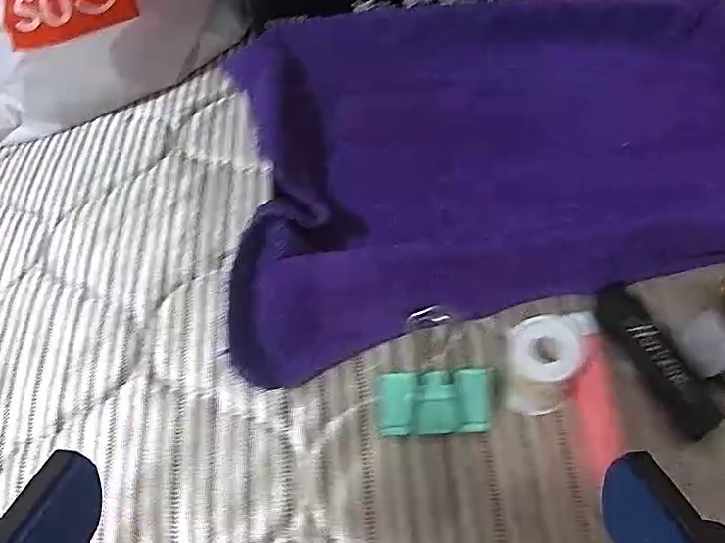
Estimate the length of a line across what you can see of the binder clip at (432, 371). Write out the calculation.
Real size: about 4.1 cm
Endpoints: (387, 373), (489, 370)
Apparent size = sqrt((489 - 387)^2 + (373 - 370)^2) = 102 px
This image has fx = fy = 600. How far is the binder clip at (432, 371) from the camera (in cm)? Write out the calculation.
Distance from the camera = focal length * real size / apparent size = 600 * 4.1 / 102 = 24.1 cm
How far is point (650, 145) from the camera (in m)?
0.313
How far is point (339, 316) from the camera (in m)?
0.257
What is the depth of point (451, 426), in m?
0.229
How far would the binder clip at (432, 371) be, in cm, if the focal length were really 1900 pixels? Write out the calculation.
Distance from the camera = focal length * real size / apparent size = 1900 * 4.1 / 102 = 76.4 cm
